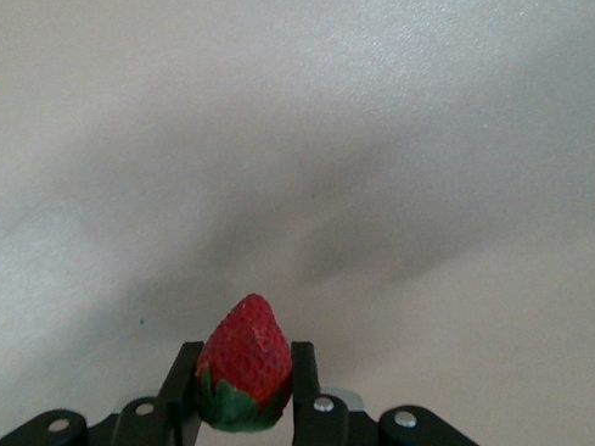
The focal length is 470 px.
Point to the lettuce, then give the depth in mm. This photo doesn't show any lettuce.
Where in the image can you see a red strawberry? (245, 361)
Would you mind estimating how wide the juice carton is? I don't see a juice carton.
